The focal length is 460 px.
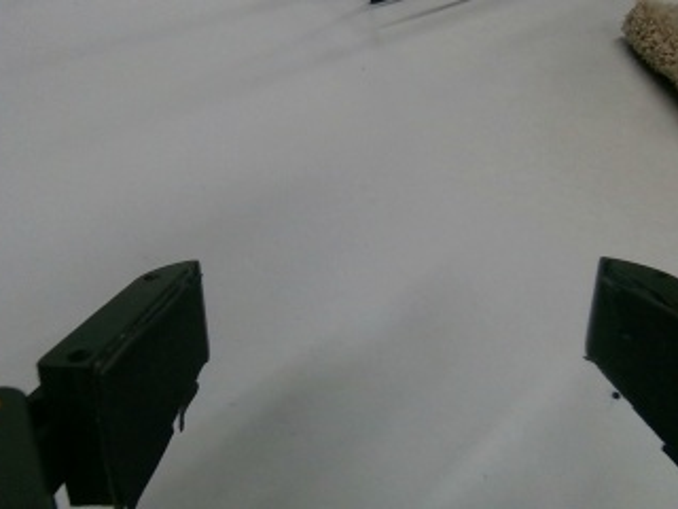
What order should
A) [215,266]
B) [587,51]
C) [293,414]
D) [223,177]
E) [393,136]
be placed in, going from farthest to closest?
[587,51] → [393,136] → [223,177] → [215,266] → [293,414]

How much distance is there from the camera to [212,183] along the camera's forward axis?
18.3 centimetres

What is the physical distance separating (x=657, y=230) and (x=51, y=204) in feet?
0.782

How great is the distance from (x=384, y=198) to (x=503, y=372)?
0.262 ft

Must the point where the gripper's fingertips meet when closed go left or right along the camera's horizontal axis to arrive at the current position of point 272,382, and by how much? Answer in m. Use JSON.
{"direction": "left", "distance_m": 0.032}

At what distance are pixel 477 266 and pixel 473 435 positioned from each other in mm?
62

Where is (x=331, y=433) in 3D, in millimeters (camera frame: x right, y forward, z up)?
(-2, 129, -50)

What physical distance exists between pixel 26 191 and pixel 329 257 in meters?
0.116

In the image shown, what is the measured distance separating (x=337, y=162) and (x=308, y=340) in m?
0.083

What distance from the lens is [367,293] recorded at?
15.8cm

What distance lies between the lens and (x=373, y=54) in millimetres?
248

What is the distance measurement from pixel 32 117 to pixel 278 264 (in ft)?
0.425

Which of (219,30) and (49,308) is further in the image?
(219,30)

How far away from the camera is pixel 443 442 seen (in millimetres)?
130

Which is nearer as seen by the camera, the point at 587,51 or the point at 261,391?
the point at 261,391

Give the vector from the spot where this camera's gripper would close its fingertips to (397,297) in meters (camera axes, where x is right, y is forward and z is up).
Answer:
(0.008, 0.044, -0.007)

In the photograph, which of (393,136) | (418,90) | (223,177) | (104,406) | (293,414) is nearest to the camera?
(104,406)

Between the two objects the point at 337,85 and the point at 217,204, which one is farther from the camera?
the point at 337,85

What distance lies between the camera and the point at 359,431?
0.427 ft

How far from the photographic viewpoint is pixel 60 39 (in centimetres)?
23.2

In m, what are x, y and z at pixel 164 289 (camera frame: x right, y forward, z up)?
(-0.030, 0.079, -0.006)

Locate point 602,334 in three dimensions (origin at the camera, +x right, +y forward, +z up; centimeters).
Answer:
(5.2, 8.9, -1.6)

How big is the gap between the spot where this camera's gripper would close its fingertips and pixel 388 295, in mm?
45

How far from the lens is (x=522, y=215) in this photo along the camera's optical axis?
185mm

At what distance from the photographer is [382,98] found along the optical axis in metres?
0.224

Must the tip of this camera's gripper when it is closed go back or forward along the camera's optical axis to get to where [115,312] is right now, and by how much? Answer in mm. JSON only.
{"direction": "back", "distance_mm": 41}

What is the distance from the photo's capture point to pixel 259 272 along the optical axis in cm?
16.0
